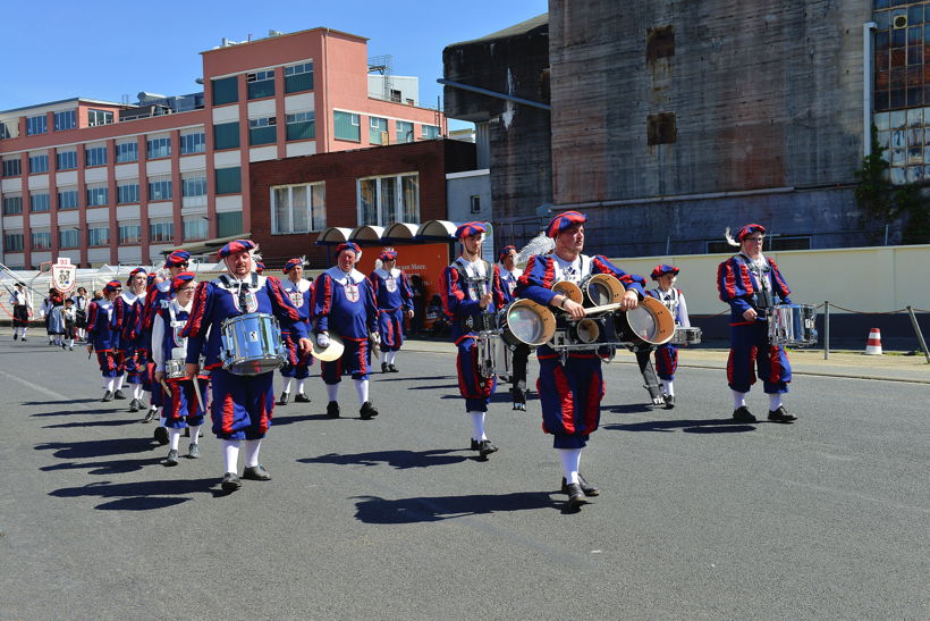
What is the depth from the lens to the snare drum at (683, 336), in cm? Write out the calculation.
Edge pixels: (671, 339), (701, 340)
Real size parallel to the image plane ≈ 33.2 cm
Size in the image = √((701 − 671)² + (340 − 339)²) = 30 px
Focal length ≈ 960 px
Distance = focal length × real size ÷ size in the image = 960 × 33.2 ÷ 30 = 1062.4 cm
